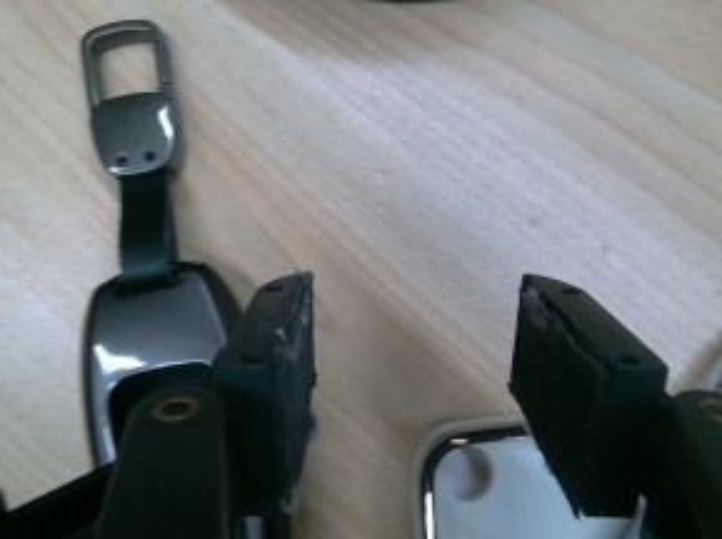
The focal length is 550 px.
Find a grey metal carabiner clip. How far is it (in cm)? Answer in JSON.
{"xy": [136, 118], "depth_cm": 13.1}
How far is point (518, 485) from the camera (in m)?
0.127
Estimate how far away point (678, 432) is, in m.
0.066
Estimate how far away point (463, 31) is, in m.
0.147
